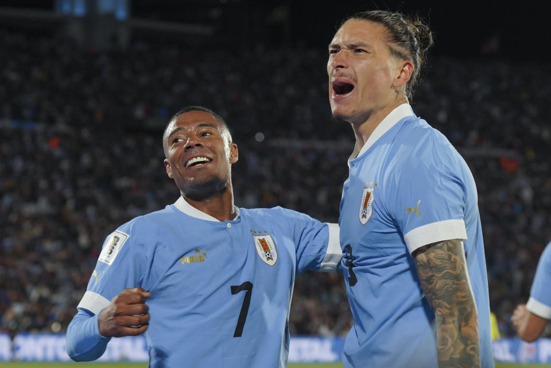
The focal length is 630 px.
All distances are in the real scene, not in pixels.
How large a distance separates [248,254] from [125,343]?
1152cm

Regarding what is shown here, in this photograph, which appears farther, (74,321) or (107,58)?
(107,58)

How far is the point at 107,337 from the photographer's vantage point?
2.95 metres

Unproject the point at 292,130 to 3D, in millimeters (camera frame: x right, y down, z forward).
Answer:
(715, -2267, 26688)

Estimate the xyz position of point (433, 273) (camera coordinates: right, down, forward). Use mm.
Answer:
(559, 317, 2232)

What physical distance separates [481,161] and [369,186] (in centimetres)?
2472

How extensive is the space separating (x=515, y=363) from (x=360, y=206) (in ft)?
45.3

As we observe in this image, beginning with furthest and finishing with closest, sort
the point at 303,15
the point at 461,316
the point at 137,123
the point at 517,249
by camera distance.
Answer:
the point at 303,15 > the point at 137,123 > the point at 517,249 > the point at 461,316

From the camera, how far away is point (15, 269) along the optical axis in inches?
605

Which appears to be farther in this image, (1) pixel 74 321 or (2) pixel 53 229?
(2) pixel 53 229

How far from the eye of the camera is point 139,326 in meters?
2.85

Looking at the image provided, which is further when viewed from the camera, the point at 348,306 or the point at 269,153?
the point at 269,153

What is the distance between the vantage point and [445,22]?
1350 inches

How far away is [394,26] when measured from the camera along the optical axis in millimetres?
2758

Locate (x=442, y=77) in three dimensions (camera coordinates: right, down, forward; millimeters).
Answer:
(8143, -5182, 30750)

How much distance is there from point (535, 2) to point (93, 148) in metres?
24.5

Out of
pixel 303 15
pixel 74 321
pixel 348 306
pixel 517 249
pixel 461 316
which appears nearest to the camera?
pixel 461 316

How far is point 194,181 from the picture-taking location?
344 cm

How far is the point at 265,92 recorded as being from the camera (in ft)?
94.0

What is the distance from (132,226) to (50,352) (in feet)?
37.7

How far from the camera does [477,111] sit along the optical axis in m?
29.1

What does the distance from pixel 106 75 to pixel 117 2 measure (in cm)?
632

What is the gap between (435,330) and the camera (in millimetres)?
2426
